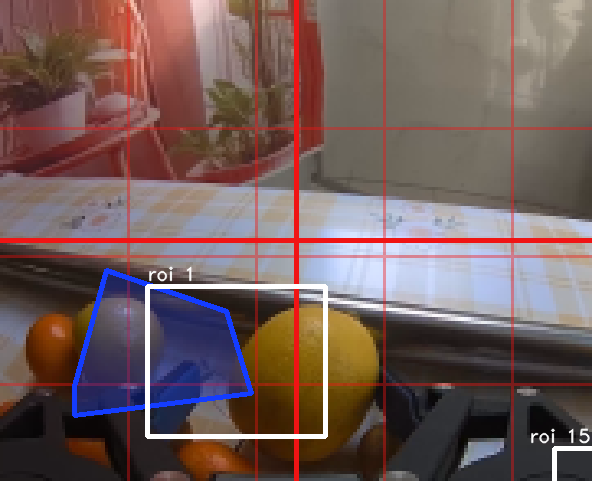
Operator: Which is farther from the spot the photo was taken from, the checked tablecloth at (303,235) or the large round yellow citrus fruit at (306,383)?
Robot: The checked tablecloth.
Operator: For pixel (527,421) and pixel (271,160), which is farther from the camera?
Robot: Pixel (271,160).
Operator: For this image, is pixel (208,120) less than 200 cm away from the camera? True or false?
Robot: True.
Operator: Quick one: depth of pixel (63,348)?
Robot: Around 16.4 cm.
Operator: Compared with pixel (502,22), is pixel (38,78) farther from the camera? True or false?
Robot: False.
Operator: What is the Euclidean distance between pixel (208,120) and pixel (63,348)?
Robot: Around 75.6 cm.
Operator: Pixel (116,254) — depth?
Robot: Around 27.1 cm.
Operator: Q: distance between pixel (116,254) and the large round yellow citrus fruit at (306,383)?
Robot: Around 21.8 cm.
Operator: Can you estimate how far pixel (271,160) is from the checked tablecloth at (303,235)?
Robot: Around 76.3 cm.
